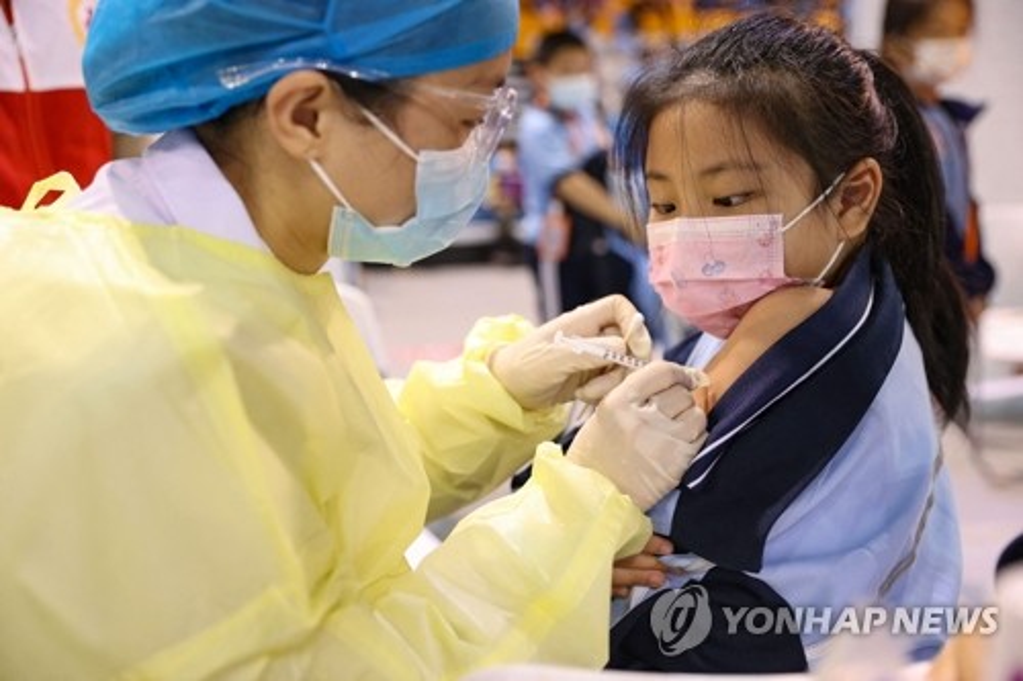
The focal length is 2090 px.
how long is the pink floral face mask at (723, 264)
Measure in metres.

0.13

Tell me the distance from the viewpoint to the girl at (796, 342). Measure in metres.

1.32

